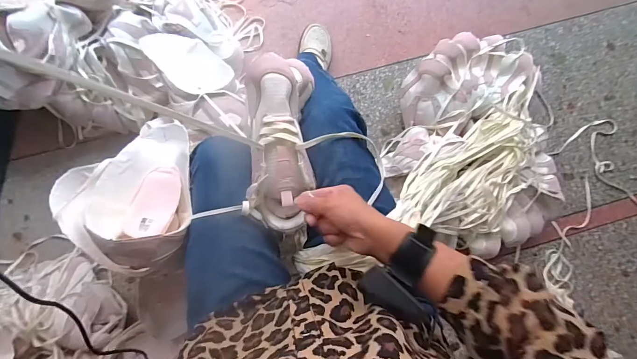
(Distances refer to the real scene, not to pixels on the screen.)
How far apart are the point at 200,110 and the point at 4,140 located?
0.620 metres

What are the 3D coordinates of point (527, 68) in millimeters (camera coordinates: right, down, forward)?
(563, -300, 925)

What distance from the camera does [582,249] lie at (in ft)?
3.542

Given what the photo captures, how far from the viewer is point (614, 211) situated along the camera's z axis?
1.116 meters

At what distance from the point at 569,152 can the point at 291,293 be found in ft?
3.639

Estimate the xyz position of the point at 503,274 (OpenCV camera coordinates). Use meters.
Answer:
(0.182, 0.093, 0.337)

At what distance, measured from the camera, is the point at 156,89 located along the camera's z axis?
889 millimetres

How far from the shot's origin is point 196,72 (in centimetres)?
77.3

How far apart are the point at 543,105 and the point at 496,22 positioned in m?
0.304

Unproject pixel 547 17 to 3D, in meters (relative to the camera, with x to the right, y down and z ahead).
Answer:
(0.755, -0.535, 1.133)

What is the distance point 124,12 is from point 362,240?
0.819 metres

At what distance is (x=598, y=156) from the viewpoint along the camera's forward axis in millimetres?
1140

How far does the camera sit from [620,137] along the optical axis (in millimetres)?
1160

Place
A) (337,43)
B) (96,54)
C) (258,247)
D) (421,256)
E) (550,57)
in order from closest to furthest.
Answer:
1. (421,256)
2. (258,247)
3. (96,54)
4. (337,43)
5. (550,57)

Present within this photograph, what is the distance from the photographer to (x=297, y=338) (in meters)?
0.329

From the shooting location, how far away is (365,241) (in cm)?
39.0

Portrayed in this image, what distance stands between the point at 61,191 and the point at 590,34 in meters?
1.586

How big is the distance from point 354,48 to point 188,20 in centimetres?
45.8

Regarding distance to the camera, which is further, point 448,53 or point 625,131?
point 625,131

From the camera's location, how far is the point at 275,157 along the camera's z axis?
1.569 feet

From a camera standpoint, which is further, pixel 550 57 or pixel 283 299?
pixel 550 57

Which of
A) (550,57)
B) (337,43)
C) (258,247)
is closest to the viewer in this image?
(258,247)
